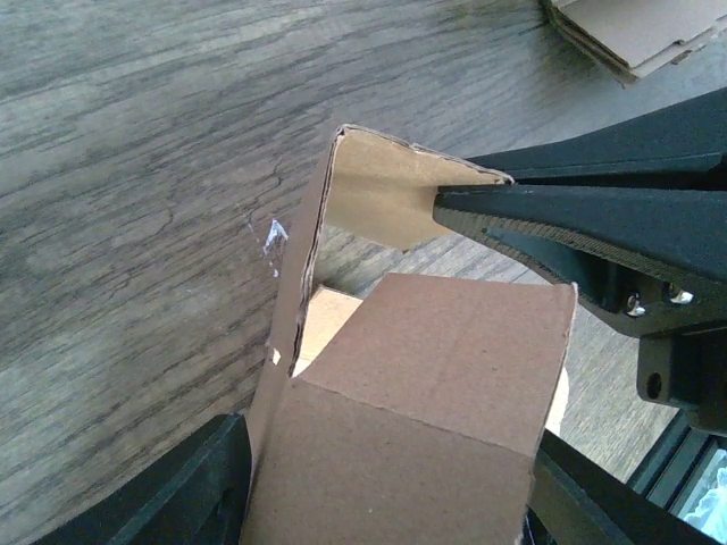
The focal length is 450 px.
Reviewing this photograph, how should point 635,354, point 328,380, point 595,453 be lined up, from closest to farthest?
point 328,380 → point 595,453 → point 635,354

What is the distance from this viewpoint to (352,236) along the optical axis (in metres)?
0.201

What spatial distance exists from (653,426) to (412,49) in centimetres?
31.0

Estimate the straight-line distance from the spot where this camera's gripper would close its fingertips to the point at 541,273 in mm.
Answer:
77

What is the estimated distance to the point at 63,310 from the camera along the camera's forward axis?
5.72 inches

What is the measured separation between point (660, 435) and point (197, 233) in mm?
355

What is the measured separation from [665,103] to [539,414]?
1.209ft

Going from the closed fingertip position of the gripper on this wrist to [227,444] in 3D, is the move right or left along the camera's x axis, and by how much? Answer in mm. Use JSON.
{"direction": "left", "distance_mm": 26}

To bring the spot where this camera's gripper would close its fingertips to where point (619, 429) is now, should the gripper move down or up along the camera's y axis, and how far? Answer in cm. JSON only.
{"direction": "down", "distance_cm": 7.1}

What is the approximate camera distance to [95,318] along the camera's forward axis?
15.0 centimetres

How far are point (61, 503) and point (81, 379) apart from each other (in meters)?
0.040

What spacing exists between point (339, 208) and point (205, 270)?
62 millimetres

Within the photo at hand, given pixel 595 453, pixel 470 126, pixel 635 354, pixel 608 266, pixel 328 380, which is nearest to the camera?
pixel 328 380

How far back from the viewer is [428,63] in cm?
22.4

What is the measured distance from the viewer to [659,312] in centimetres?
11.9

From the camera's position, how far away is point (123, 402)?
15.4 cm

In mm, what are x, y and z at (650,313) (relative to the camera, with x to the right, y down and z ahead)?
(79, 10, 123)

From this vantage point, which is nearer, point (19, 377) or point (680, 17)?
point (19, 377)

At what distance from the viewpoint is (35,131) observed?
0.143 m

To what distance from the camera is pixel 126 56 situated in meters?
0.156

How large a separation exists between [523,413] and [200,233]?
0.135m

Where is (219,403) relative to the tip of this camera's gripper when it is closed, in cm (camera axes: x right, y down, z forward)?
(-5.7, 1.4, 7.5)

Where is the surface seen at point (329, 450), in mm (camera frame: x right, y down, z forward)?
(-7, 31, 80)

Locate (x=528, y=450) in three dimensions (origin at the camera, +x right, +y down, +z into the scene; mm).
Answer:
(26, 28, 72)

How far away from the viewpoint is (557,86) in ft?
0.901

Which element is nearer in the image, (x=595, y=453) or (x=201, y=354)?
(x=201, y=354)
